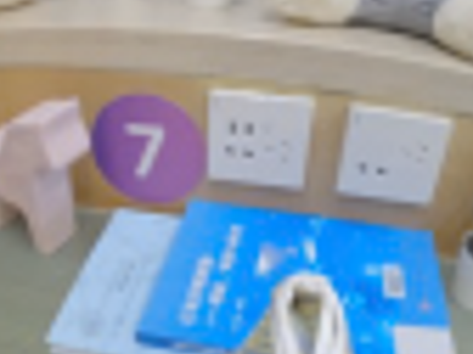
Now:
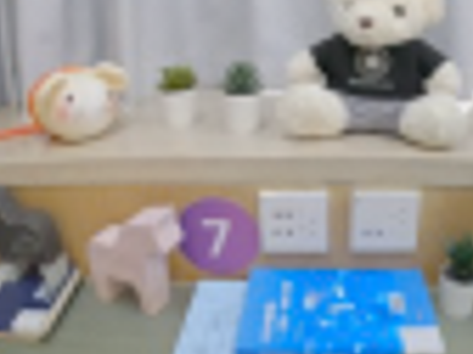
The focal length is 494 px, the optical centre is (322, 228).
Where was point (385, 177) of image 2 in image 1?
[404, 92]
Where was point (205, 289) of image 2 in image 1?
[121, 223]
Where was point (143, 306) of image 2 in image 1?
[35, 241]
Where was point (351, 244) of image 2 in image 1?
[339, 182]
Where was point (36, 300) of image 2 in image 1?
out of view
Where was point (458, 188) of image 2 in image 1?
out of view
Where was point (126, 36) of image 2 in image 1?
out of view
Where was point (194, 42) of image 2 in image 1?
out of view
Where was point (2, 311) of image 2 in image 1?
out of view
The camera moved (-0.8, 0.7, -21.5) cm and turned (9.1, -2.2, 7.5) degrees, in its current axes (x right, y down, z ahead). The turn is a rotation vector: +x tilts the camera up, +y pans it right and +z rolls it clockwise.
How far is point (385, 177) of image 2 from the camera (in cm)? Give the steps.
Match in image 1: (404, 92)
Lens distortion: too large to triangulate
Estimated depth ≈ 62.7 cm
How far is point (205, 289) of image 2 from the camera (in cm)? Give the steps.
Match in image 1: (121, 223)
Lens distortion: too large to triangulate
Estimated depth ≈ 66.6 cm
